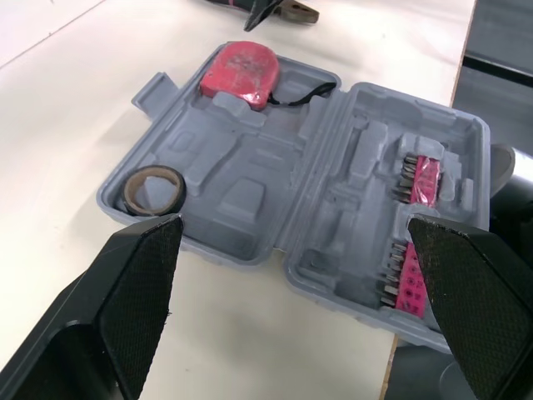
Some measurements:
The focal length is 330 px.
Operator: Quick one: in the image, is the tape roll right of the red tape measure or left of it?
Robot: left
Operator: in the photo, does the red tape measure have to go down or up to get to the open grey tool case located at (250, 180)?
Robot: down
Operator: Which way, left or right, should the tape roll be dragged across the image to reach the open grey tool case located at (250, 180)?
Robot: right
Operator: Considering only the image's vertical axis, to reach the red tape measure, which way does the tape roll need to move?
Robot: up
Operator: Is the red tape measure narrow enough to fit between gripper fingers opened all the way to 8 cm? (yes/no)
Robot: yes
